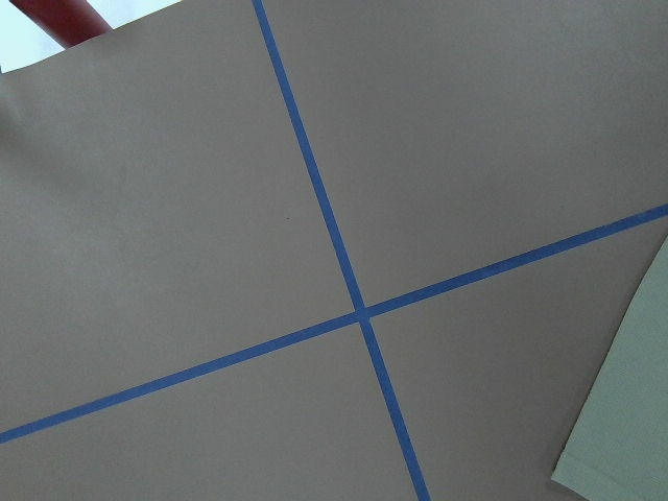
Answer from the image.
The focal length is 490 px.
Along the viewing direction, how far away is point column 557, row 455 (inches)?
16.1 inches
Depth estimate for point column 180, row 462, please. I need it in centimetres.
45.5 centimetres
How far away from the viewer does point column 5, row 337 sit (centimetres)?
50.5 centimetres
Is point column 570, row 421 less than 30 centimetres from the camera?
no
